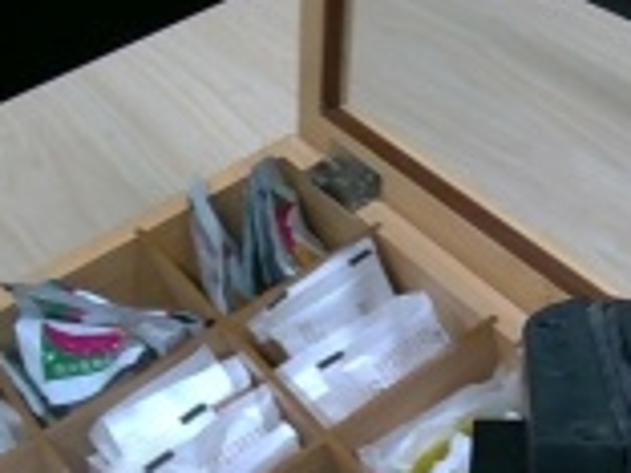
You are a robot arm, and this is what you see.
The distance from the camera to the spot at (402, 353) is 321 mm.
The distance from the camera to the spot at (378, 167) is 360 mm.
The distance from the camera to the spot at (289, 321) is 335 mm.
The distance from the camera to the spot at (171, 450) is 298 mm.
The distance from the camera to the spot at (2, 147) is 593 mm.
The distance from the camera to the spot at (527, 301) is 297 mm.
